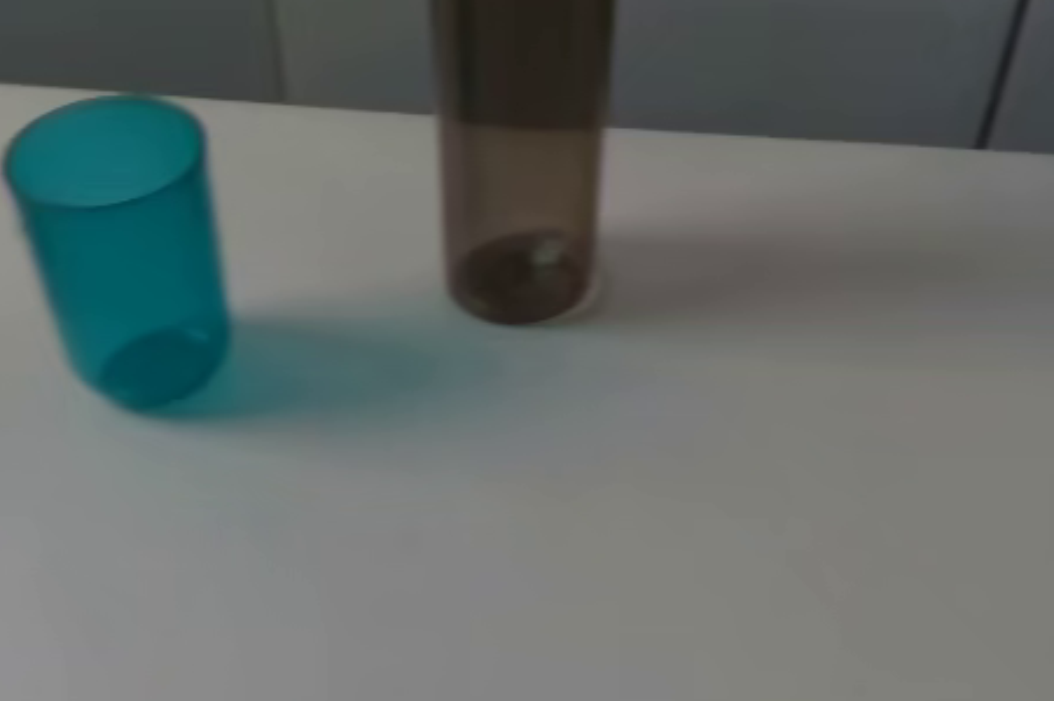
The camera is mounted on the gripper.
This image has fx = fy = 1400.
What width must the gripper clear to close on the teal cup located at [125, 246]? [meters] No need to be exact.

I'd put it at 0.06 meters.

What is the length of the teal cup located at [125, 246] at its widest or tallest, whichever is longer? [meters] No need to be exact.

Around 0.11 meters, longest side.

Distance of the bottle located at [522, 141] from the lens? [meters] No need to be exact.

Around 0.51 meters.

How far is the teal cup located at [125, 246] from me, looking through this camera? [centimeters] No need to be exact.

It's about 49 centimeters away.

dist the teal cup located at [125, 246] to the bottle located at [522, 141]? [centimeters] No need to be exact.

That's roughly 15 centimeters.

